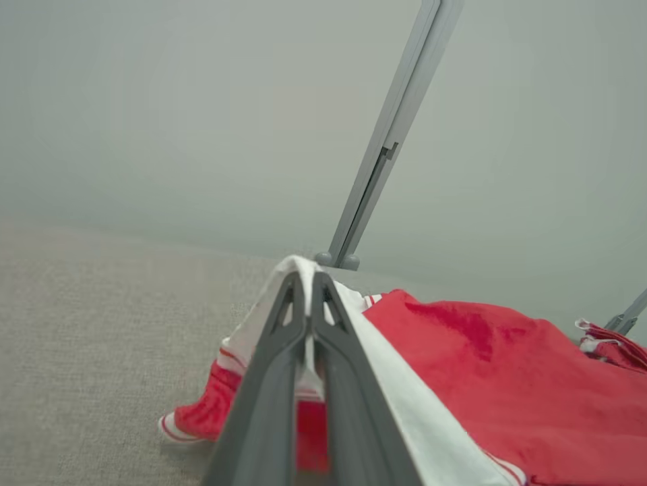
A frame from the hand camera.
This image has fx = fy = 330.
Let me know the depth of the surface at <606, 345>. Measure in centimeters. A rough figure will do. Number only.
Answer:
41
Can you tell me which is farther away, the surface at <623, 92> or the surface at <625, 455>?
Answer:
surface at <623, 92>
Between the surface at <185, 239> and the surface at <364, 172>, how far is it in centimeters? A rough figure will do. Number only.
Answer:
38
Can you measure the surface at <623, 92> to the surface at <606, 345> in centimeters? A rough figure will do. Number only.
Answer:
59
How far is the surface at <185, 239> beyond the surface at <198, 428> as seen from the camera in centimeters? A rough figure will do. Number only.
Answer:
49
